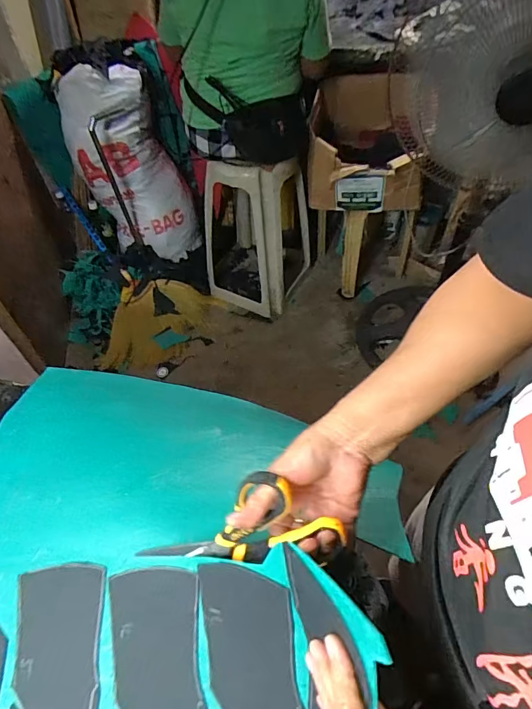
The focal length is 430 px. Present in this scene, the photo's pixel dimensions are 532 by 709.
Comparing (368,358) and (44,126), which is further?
(44,126)

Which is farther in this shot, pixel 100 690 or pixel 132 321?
pixel 132 321

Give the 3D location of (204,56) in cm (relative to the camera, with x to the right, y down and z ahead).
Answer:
(-16.4, -79.4, 115.3)

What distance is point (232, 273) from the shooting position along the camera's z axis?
5.980 ft

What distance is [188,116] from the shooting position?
1.316 m

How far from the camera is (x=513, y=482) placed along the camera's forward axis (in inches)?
8.61

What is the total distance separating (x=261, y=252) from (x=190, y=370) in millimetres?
493

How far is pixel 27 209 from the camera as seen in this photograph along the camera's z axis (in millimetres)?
1573

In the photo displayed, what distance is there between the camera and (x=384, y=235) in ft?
6.049

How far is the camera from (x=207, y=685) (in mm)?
378

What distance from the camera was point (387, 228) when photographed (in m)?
1.826

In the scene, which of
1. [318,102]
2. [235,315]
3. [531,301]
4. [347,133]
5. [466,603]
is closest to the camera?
[466,603]

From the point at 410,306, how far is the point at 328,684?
1.459 meters

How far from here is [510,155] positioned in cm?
86.1

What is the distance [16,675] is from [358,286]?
5.069 feet

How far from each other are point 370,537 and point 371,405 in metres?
0.161

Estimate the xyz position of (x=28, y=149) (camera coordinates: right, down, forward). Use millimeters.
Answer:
(-901, -780, 1643)

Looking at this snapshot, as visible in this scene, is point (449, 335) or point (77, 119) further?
point (77, 119)

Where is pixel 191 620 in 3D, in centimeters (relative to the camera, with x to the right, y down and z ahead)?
(-6.7, 24.0, 39.0)

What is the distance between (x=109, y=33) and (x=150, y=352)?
1.391 m

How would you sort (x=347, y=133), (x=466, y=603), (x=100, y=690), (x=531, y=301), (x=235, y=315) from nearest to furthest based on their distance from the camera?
(x=466, y=603) → (x=531, y=301) → (x=100, y=690) → (x=347, y=133) → (x=235, y=315)

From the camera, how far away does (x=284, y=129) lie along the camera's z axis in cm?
119.2

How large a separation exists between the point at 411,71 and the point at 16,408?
1.448 m
